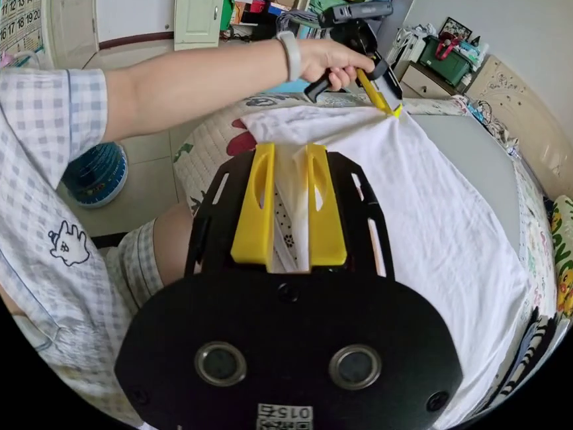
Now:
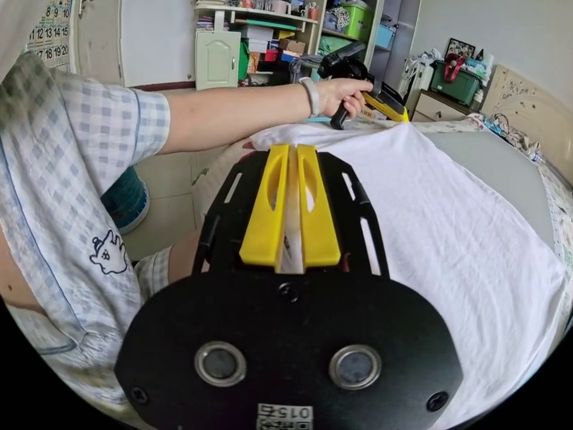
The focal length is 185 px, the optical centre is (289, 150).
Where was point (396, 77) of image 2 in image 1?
[386, 45]
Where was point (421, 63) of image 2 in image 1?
[414, 36]
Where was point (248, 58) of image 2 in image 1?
[232, 8]
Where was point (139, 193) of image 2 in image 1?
[117, 159]
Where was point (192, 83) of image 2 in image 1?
[170, 33]
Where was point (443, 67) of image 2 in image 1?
[436, 43]
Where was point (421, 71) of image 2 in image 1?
[412, 43]
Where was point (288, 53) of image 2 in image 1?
[276, 6]
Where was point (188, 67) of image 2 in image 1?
[166, 16]
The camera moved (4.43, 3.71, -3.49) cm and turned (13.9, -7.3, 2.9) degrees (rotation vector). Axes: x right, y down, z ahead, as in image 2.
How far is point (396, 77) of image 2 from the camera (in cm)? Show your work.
Match in image 1: (386, 45)
Lens distortion: too large to triangulate
Depth ≈ 273.8 cm
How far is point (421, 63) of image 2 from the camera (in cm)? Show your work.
Match in image 1: (414, 36)
Lens distortion: too large to triangulate
Depth ≈ 187.7 cm
